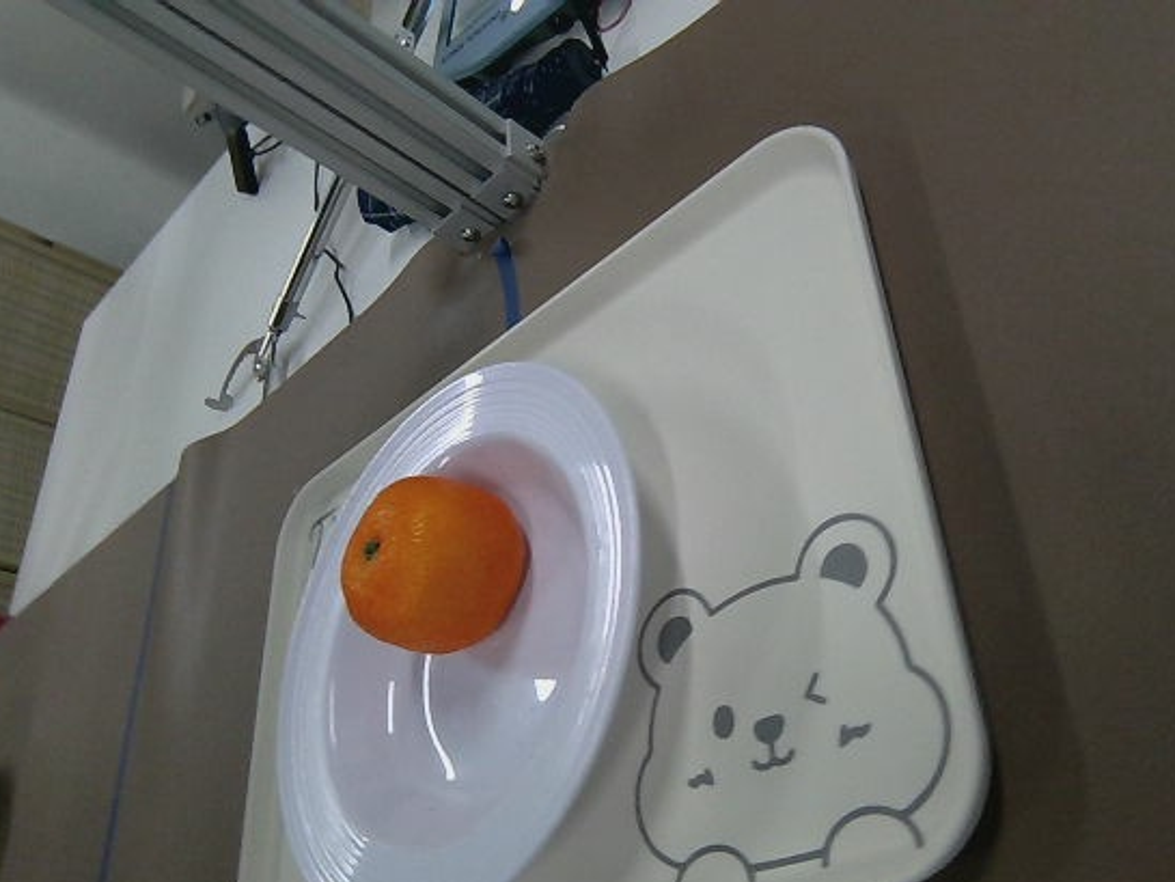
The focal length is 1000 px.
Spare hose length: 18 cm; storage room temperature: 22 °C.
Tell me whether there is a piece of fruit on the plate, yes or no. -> Yes, there is a piece of fruit on the plate.
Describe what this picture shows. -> An orange fruit sits on a shiny white plate on a cream tray with a winking bear drawing, with a metal frame and some cables in the background.
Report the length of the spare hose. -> The spare hose is 18 cm long.
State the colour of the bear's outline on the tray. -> The bear's outline is grey.
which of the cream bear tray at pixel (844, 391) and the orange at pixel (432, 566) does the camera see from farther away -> Between the cream bear tray at pixel (844, 391) and the orange at pixel (432, 566), the more distant from the lens is the orange.
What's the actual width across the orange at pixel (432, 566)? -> The real-world width of the orange at pixel (432, 566) is close to 69 mm.
